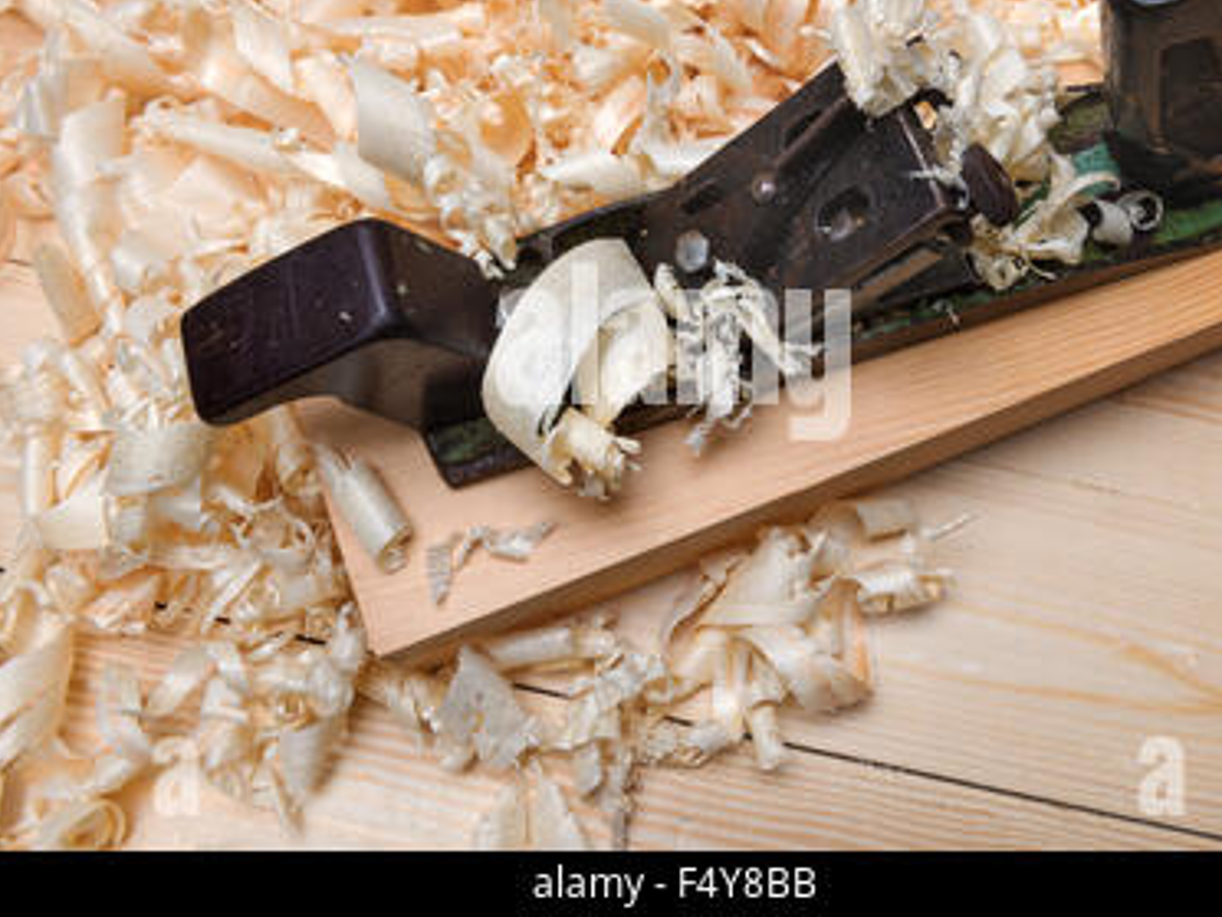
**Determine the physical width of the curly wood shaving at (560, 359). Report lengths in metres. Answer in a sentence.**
In reality, the curly wood shaving at (560, 359) is 0.037 m wide.

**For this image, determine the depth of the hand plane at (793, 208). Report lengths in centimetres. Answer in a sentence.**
From the viewpoint of this photo, the hand plane at (793, 208) is 39.6 cm away.

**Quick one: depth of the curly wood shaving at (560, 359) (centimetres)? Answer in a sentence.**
From the viewpoint of this photo, the curly wood shaving at (560, 359) is 38.2 cm away.

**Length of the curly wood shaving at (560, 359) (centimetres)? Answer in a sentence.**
The real-world length of the curly wood shaving at (560, 359) comes to approximately 5.2 cm.

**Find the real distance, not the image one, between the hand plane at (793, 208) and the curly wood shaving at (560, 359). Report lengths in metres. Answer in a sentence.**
The real-world distance between the hand plane at (793, 208) and the curly wood shaving at (560, 359) is approximately 0.063 m.

